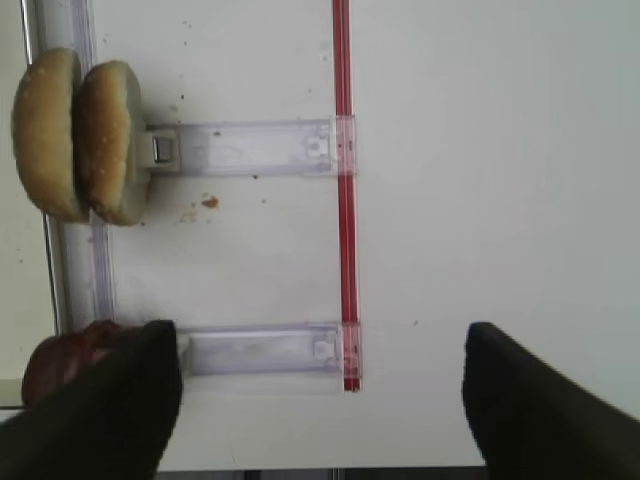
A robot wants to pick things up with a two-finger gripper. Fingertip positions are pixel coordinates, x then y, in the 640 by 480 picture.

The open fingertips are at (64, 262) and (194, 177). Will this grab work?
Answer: No

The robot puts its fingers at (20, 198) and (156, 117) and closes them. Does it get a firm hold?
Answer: Yes

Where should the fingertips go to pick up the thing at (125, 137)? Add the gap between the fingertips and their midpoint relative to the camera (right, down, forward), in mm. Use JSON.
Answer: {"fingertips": [[60, 42], [83, 229]], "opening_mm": 90, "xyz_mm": [-122, -43, 240]}

